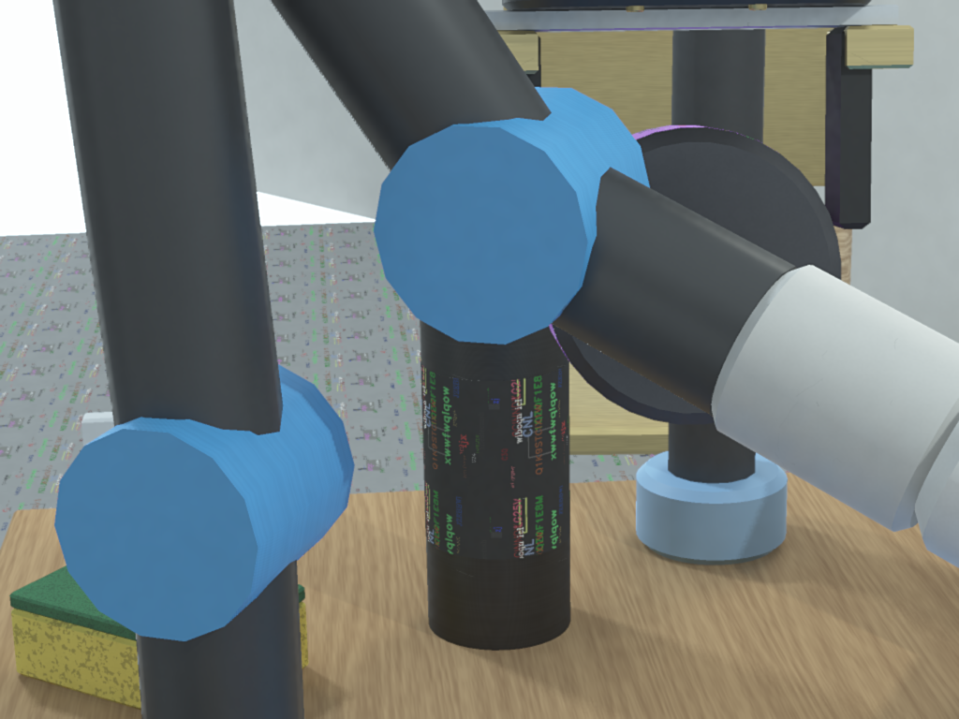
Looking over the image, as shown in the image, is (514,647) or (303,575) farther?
(303,575)

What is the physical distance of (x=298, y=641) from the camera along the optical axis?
1.673ft

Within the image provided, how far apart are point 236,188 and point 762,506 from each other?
470 mm

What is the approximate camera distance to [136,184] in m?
0.46

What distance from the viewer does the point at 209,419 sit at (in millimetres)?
473

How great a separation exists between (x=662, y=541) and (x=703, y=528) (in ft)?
0.07

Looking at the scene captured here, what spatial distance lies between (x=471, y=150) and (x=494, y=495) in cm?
33.9

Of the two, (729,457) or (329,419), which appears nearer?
(329,419)

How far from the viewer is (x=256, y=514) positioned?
465 mm

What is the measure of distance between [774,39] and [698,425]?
4.977 feet

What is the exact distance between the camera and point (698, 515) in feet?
2.90

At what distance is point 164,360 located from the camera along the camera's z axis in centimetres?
46.9

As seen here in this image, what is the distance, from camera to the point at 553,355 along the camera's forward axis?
78.7cm

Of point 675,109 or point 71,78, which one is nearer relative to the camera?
point 71,78

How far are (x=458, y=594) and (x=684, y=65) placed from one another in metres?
0.25

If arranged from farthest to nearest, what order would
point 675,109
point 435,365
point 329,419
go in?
point 675,109, point 435,365, point 329,419

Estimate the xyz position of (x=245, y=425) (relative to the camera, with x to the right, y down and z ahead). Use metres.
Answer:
(-0.056, 0.016, 0.478)

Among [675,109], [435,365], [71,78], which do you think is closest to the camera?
[71,78]

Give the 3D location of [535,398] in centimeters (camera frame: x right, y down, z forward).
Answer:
(2.2, 1.5, 78.5)

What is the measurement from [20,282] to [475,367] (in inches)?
153.55

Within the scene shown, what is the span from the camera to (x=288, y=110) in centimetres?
524.2

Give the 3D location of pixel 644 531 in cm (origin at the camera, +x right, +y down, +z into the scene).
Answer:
(7.5, 7.8, 90.6)

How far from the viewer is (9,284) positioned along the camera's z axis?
14.823 ft
